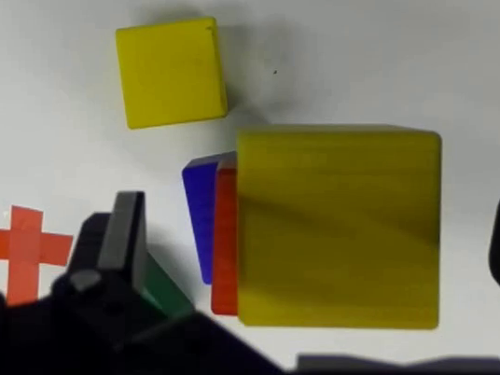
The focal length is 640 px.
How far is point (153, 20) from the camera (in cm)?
35.7
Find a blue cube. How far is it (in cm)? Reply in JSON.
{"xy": [201, 168], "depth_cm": 25.9}
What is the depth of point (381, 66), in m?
0.350
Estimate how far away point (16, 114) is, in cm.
36.4
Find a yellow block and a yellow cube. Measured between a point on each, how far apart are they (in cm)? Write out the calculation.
Yellow block: at (338, 182), depth ≈ 15.6 cm
Yellow cube: at (168, 54), depth ≈ 30.7 cm
Gap in the image plane ≈ 6.9 cm
Depth gap = 30.7 - 15.6 = 15.1 cm
Straight-line distance = sqrt(gap in the image plane^2 + depth gap^2) = sqrt(6.9^2 + 15.1^2) = 16.6 cm
